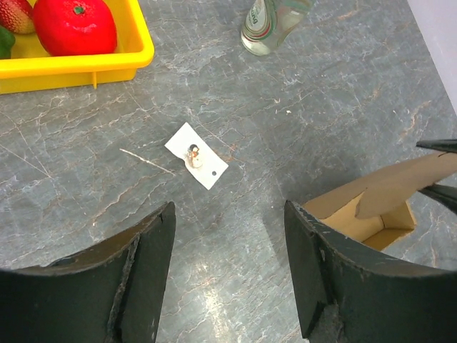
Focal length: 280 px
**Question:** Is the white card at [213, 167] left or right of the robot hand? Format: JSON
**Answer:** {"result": "left"}

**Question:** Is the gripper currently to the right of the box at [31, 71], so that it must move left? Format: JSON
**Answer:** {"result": true}

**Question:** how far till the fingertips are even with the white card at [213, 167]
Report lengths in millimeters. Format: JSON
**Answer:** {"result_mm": 156}

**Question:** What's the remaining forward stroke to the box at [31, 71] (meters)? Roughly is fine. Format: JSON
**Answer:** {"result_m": 0.14}

